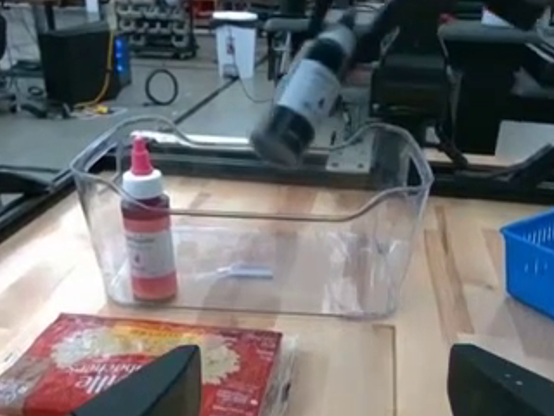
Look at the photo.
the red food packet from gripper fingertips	26.9 centimeters
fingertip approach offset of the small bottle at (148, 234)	27.6 centimeters
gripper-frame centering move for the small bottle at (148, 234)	left 10.2 centimeters; down 5.6 centimeters
